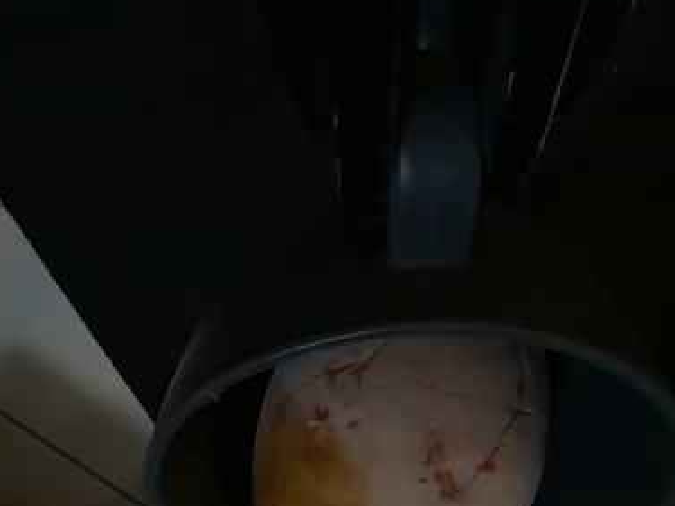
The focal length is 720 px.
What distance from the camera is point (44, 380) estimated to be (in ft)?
2.371

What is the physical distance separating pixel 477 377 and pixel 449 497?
0.020 meters

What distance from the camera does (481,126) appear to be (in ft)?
0.261

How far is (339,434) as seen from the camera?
115 millimetres

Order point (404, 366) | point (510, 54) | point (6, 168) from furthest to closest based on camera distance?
1. point (6, 168)
2. point (404, 366)
3. point (510, 54)

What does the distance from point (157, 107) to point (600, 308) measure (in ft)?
1.958

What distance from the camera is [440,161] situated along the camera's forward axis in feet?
0.254

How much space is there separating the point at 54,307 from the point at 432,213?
0.683 metres

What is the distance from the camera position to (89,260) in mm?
682

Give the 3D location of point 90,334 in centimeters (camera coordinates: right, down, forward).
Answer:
(-24.4, 8.1, 71.0)

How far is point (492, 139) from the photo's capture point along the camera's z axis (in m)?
0.082

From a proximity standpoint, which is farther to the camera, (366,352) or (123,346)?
(123,346)

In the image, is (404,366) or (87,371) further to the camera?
(87,371)

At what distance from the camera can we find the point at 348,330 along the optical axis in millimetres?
82

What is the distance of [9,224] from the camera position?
67.0 centimetres

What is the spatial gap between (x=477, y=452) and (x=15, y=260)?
2.152ft

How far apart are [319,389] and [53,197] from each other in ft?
1.991

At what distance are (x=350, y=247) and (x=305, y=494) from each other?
47mm

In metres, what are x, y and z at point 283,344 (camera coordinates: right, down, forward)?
(-0.007, 0.011, 0.086)

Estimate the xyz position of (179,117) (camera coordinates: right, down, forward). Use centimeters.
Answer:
(-13.9, -11.8, 64.1)

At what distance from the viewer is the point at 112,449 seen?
0.753 metres

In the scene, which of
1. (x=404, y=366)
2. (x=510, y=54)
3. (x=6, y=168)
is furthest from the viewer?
(x=6, y=168)

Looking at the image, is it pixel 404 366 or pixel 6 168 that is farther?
pixel 6 168
